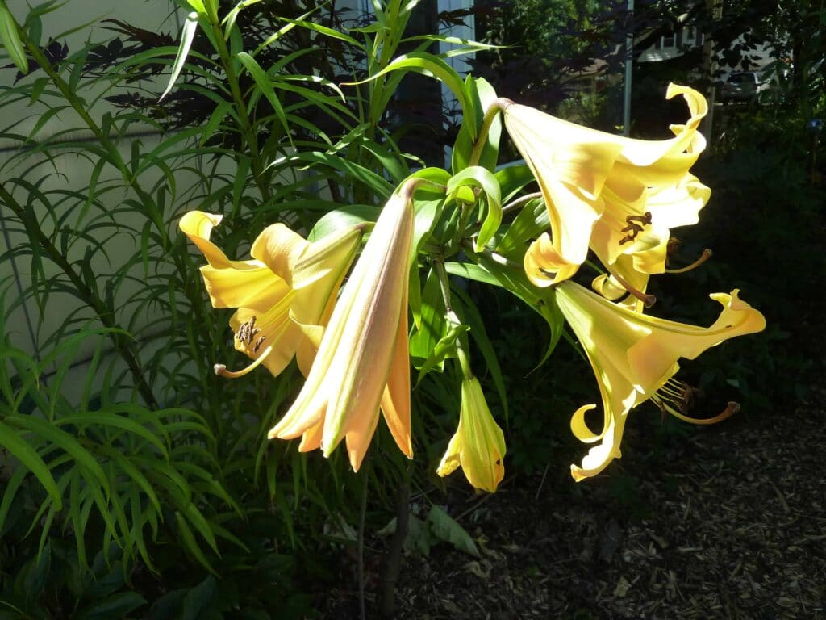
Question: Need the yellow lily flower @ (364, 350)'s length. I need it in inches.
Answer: 5.7 in

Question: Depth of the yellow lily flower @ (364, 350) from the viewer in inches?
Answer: 19.5 in

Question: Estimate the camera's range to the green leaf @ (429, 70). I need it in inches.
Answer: 25.0 in

